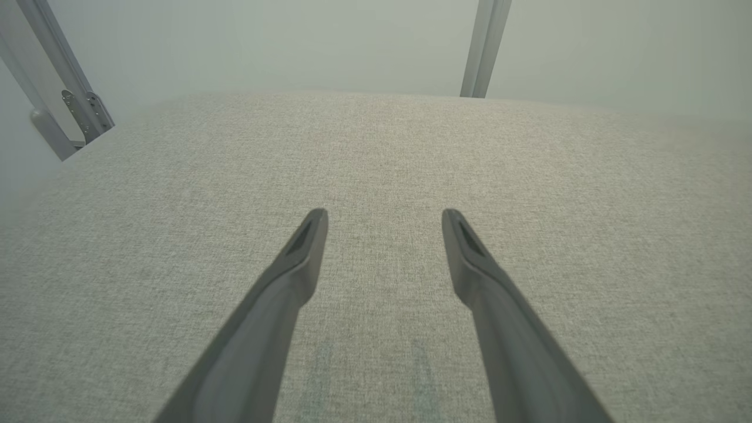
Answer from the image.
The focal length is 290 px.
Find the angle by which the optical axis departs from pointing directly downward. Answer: 43°
